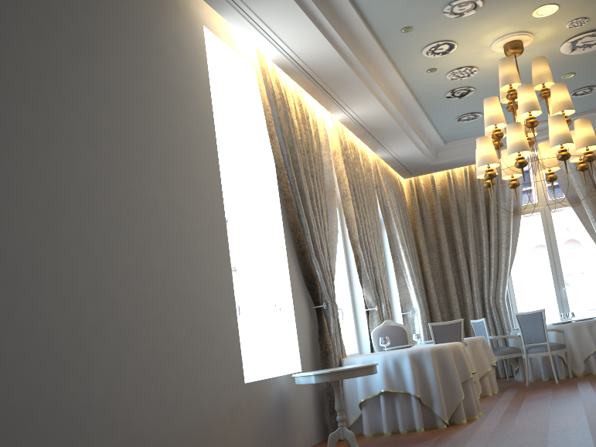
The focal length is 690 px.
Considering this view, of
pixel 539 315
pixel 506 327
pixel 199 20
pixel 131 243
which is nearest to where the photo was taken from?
pixel 131 243

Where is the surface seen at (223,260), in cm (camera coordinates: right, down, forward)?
(-64, 32, 593)

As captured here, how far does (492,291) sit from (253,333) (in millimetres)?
6583

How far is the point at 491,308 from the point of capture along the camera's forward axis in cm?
1250

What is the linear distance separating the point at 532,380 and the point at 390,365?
4.75 metres

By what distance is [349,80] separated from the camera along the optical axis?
26.9ft

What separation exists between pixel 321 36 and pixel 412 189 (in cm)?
691

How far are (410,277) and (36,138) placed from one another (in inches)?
341

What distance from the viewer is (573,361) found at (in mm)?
10477

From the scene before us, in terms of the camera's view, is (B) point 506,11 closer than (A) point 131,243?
No

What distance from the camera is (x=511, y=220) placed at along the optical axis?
41.5 feet

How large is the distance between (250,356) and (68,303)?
3593 mm

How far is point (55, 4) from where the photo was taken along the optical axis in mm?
4433

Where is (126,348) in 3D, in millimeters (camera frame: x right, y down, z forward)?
(-1090, 796, 4411)

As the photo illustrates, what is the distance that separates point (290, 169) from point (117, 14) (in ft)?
9.46

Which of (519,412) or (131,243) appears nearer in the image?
(131,243)

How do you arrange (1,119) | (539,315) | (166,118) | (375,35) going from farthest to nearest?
(539,315) → (375,35) → (166,118) → (1,119)

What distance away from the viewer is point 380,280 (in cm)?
1014

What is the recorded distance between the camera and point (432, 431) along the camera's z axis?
6799 mm

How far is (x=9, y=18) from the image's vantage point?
401cm

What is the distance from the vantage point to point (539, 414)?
6.88 meters

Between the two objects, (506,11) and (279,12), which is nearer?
(279,12)

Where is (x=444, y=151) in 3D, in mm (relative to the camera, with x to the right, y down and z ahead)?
(2687, -1328, 12513)
